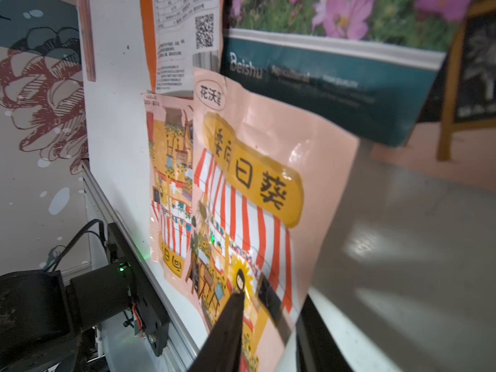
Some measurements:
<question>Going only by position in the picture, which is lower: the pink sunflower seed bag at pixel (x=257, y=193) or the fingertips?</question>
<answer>The fingertips are lower in the picture.</answer>
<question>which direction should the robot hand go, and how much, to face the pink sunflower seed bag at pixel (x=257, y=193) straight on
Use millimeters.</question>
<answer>Approximately 5 millimetres left and 43 millimetres up.</answer>
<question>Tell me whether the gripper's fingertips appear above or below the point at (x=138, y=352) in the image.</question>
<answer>In the image, the gripper's fingertips are above the point at (x=138, y=352).</answer>
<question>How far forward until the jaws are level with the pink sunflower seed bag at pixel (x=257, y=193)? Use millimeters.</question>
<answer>Close to 18 millimetres.</answer>
